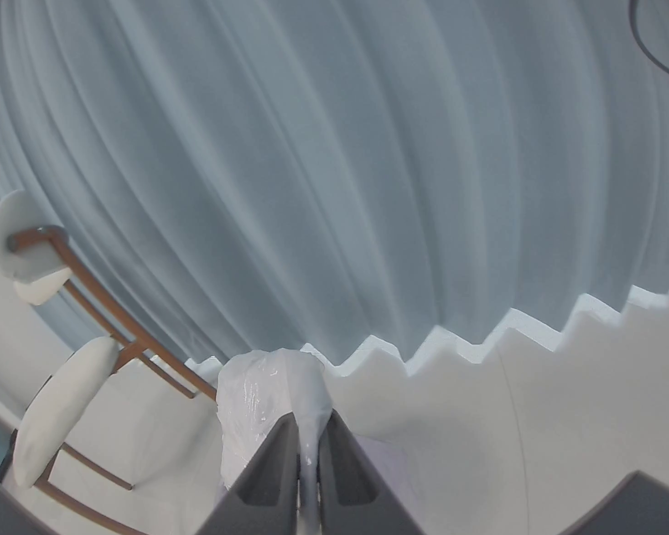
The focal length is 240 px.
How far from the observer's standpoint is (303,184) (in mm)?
440

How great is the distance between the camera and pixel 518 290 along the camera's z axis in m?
0.474

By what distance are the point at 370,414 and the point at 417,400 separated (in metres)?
0.115

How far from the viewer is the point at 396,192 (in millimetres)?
381

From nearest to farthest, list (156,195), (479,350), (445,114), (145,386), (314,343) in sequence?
1. (445,114)
2. (156,195)
3. (479,350)
4. (314,343)
5. (145,386)

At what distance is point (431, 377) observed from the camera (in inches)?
20.39

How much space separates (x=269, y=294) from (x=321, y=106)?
1.494 feet

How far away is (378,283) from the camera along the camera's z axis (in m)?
0.458

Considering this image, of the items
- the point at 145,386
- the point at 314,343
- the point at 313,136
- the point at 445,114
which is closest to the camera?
the point at 445,114

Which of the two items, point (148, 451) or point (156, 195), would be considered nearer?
point (156, 195)

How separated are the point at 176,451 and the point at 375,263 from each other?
0.846 meters

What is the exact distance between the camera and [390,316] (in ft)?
1.608

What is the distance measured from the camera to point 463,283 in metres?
0.433

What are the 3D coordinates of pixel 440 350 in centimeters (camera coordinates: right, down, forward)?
(28.2, 21.0, 57.3)

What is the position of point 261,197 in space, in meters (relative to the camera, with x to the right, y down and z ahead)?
(-0.128, -0.127, 0.402)

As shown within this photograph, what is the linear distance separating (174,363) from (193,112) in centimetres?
49.9

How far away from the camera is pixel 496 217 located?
33.3cm

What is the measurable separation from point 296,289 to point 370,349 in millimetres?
293

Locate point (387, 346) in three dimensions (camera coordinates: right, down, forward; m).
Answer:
(0.147, 0.211, 0.615)

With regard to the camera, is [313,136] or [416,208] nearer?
[313,136]

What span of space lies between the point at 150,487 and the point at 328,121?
108.0 cm

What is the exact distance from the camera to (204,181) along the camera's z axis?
1.527 feet

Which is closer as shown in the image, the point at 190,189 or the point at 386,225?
the point at 386,225
